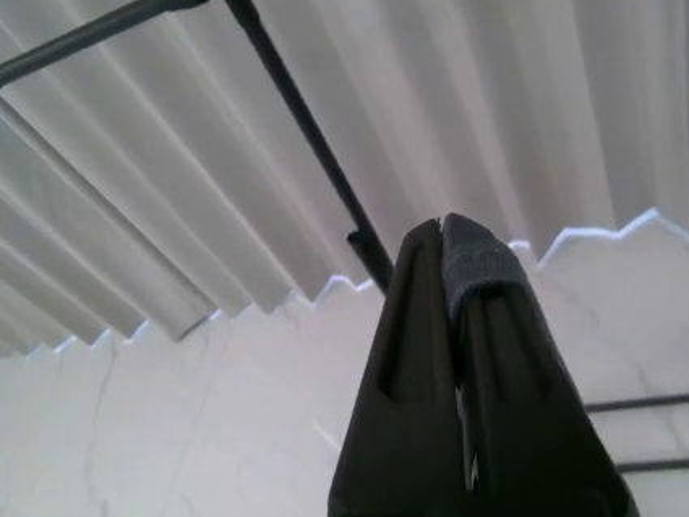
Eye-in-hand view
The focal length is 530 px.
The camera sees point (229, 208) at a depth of 161 cm.
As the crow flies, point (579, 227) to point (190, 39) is 116 cm.
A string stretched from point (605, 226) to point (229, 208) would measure 111 cm.
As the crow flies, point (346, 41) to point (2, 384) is 211 cm.
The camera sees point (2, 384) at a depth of 236 cm.
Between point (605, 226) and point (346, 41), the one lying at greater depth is point (605, 226).
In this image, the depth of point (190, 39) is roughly 124 cm.
